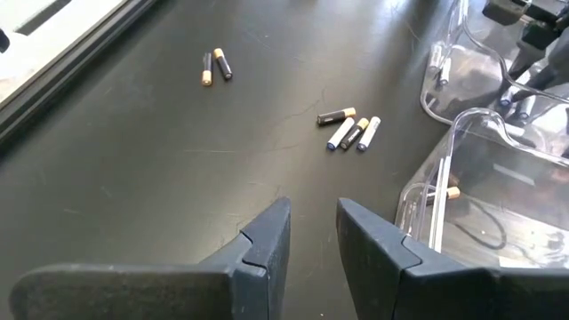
**Question:** you're the gripper. is the dark copper-tipped battery at pixel (358, 128) less than 3.7 inches from your fingertips? (Y/N)
**Answer:** N

